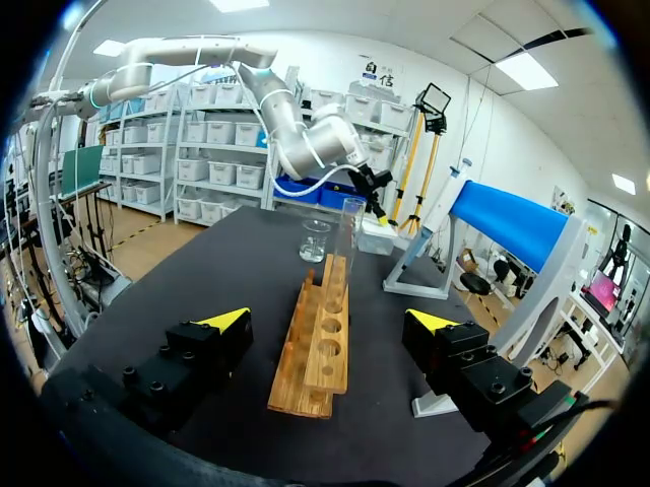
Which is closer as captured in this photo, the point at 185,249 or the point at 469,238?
the point at 185,249

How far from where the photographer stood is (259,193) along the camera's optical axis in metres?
1.965

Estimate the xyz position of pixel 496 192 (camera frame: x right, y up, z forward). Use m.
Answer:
(0.232, 0.063, 0.227)

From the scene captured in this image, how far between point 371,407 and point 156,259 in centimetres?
199.5

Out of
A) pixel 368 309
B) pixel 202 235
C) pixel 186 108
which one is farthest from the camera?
pixel 186 108

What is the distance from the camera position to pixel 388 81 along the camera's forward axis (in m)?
1.916

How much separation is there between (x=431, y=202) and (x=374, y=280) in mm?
2293

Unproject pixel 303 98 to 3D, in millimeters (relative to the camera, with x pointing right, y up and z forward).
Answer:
(-286, 1514, 1977)

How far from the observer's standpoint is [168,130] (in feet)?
5.482

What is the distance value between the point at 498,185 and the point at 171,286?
3386mm

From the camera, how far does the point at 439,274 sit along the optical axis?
556 mm

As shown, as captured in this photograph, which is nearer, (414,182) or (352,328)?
(352,328)

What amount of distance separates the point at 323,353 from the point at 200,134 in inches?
95.36

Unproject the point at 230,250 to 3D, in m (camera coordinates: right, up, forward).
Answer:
(-0.235, -0.030, 0.468)

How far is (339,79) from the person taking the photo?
1.944 m

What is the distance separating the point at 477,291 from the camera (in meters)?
1.362

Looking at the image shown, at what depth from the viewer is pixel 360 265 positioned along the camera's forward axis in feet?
1.739

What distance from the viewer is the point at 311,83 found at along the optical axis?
1971 millimetres

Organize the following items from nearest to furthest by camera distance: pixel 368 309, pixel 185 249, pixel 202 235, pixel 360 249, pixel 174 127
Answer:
pixel 368 309 < pixel 185 249 < pixel 202 235 < pixel 360 249 < pixel 174 127

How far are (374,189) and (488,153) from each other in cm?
269.2

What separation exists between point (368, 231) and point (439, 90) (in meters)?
1.585

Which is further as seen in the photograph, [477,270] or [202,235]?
[477,270]

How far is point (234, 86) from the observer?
5.213 ft
